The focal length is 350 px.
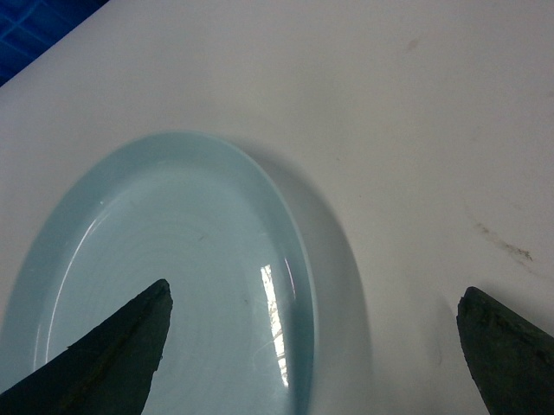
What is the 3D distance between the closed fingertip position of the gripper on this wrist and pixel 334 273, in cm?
3.3

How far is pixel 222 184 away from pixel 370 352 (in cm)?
9.5

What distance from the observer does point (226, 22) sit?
8.01 inches

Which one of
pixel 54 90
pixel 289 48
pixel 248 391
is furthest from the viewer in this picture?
pixel 54 90

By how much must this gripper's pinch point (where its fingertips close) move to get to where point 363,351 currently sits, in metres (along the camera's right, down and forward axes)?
(0.020, 0.024, 0.019)

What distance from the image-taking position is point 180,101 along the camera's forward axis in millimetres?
202

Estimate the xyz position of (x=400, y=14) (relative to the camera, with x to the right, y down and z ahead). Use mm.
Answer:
(52, -89, 151)

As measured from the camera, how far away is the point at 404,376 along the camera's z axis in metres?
0.112

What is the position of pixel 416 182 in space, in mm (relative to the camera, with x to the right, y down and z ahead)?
(50, -12, 128)

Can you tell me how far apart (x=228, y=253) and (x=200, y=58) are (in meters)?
0.125

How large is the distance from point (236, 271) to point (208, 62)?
0.127 m

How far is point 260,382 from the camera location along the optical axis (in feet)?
0.432

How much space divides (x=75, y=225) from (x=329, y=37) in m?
0.171

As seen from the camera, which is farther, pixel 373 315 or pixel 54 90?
pixel 54 90

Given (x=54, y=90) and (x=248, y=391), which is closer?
(x=248, y=391)

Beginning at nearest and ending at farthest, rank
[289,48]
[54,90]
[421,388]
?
[421,388] < [289,48] < [54,90]

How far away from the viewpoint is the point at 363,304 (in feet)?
0.408

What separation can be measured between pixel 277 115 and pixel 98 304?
0.136 metres

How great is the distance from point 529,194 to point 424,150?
0.121ft

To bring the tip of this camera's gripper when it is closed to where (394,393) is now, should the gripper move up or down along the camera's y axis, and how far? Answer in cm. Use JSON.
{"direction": "down", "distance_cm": 3.5}

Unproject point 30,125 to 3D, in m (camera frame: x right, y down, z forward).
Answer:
(-0.210, -0.076, 0.288)

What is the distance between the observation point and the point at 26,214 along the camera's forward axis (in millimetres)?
249

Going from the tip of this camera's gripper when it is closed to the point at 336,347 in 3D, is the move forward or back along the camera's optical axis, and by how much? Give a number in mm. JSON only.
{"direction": "forward", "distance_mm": 24}

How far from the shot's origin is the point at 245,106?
17.7cm

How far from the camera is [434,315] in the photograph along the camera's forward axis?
0.371 feet

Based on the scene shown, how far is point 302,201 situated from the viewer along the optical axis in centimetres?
14.6

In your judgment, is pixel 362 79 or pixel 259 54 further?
pixel 259 54
